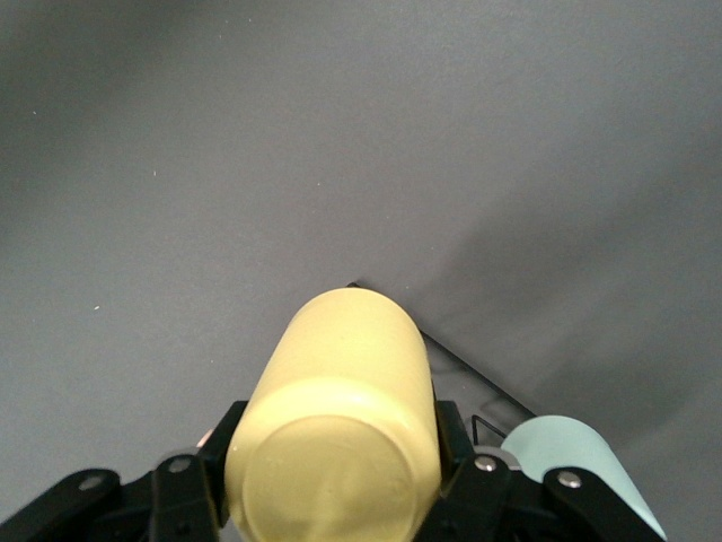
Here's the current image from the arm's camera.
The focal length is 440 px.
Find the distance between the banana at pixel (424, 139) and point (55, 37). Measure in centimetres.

I can't tell, because I don't see any banana.

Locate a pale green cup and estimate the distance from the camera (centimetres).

(557, 443), 24.1 centimetres

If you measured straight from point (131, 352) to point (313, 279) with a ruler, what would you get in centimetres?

About 17.4 centimetres.

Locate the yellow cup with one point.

(332, 424)

